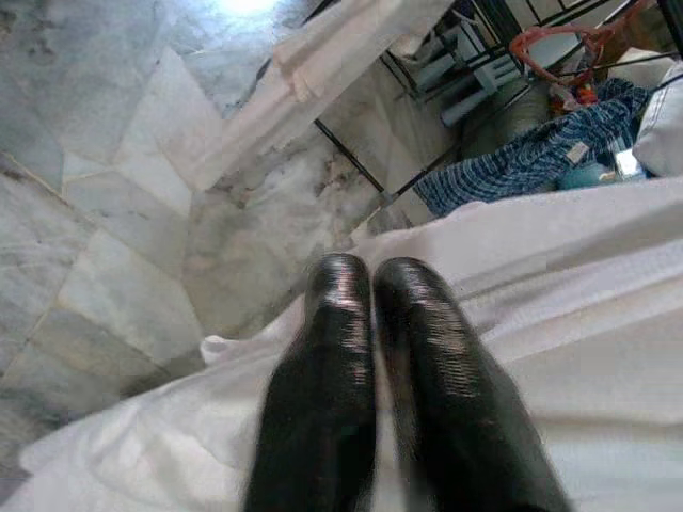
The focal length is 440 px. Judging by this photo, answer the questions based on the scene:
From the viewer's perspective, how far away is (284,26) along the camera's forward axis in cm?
138.7

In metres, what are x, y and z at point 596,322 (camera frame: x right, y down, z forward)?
(0.056, 0.015, 0.096)

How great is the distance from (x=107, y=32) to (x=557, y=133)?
0.937 m

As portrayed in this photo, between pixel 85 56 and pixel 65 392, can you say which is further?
pixel 85 56

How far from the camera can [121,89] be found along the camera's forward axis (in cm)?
89.2

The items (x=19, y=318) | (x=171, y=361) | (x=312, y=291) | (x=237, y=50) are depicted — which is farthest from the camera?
(x=237, y=50)

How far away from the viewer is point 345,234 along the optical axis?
1291 mm

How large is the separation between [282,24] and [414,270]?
151.3 cm

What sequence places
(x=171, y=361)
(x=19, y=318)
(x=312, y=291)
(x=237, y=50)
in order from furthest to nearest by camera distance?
(x=237, y=50) → (x=171, y=361) → (x=19, y=318) → (x=312, y=291)

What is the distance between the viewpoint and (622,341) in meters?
0.093

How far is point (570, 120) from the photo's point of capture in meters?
0.773

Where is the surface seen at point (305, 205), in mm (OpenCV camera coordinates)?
(-115, -140, 1208)

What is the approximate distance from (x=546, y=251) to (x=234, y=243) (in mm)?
921

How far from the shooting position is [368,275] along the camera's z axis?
0.300 feet

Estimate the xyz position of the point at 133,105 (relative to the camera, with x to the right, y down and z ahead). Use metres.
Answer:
(-0.451, -0.318, 0.902)

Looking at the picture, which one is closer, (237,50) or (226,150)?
(226,150)

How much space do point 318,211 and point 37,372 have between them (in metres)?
0.769

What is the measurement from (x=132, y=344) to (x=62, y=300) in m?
0.136

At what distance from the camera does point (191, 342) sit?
84.0 cm

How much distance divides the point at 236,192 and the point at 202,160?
0.423 ft

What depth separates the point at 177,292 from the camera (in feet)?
2.792

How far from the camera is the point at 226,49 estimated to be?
116.0 cm

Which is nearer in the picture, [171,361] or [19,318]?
[19,318]
